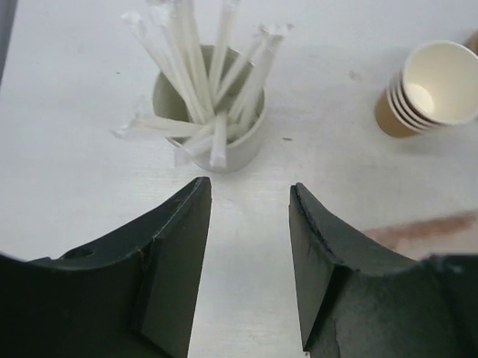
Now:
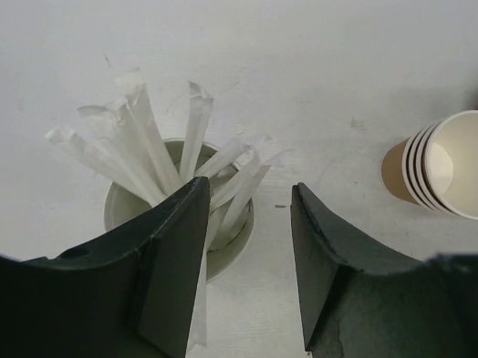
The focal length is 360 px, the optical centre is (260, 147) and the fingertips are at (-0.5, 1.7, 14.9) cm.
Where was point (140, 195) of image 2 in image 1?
[178, 89]
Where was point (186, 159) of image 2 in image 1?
[215, 64]
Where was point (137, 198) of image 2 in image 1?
[175, 92]
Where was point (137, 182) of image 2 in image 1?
[178, 73]
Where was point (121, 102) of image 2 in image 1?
out of view
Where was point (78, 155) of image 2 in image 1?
[141, 38]
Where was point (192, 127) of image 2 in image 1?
[222, 27]
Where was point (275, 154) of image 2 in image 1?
[284, 96]
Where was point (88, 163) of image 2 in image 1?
[146, 47]
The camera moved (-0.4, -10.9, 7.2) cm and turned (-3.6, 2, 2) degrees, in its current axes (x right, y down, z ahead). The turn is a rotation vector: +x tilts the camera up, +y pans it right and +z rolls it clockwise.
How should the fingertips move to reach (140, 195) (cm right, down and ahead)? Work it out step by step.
Match in image 1: (178, 89)
Lens distortion: small
Without the rotation = (178, 89) rotated by (3.6, -2, -2) degrees = (161, 68)
Disparity in y = 68 - 195 = -127 px
Pixels from centre = 68 - 147 = -79 px
Depth = (focal length * move down - pixels from centre * move ahead) / disparity = (360 * (-10.9) - (-79) * 7.2) / (-127) = (-3924 - (-568.8)) / (-127) = -3355.2 / (-127) = 26.4 cm
Right of the camera = (x - centre x) * depth / focal length = (140 - 260) * 26.4 / 360 = -8.8 cm
Down from the camera = (y - centre y) * depth / focal length = (195 - 147) * 26.4 / 360 = 3.5 cm
Offset = (right, down, depth) - fingertips = (-8.8, 3.5, 26.4) - (-0.5, 1.7, 14.9) = (-8.3, 1.8, 11.5) cm
Is that point where the fingertips would close? no
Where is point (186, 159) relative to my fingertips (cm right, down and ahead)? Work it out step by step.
Match in image 1: (215, 64)
Lens distortion: small
Without the rotation = (215, 64) rotated by (3.6, -2, -2) degrees = (198, 41)
Disparity in y = 41 - 159 = -118 px
Pixels from centre = 41 - 147 = -106 px
Depth = (focal length * move down - pixels from centre * move ahead) / disparity = (360 * (-10.9) - (-106) * 7.2) / (-118) = (-3924 - (-763.2)) / (-118) = -3160.8 / (-118) = 26.8 cm
Right of the camera = (x - centre x) * depth / focal length = (186 - 260) * 26.8 / 360 = -5.5 cm
Down from the camera = (y - centre y) * depth / focal length = (159 - 147) * 26.8 / 360 = 0.9 cm
Offset = (right, down, depth) - fingertips = (-5.5, 0.9, 26.8) - (-0.5, 1.7, 14.9) = (-5.0, -0.8, 11.9) cm
Is that point where the fingertips would close? no
